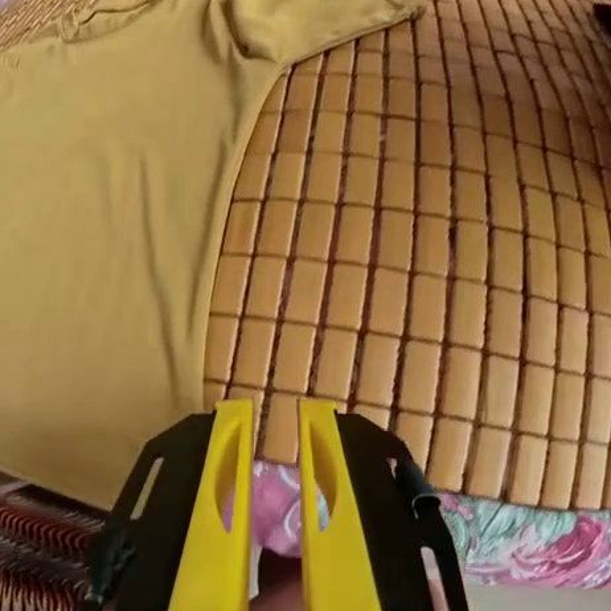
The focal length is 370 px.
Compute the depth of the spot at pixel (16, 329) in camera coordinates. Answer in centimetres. About 24.8 centimetres from the camera.
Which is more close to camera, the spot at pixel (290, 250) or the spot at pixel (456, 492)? That's the spot at pixel (456, 492).
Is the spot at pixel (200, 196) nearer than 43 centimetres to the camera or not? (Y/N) Y
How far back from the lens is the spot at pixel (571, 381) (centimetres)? That's 19.5 centimetres.
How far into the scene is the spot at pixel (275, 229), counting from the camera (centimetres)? It's about 24.1 centimetres away.
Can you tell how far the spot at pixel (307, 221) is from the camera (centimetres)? The depth is 24.0 centimetres.
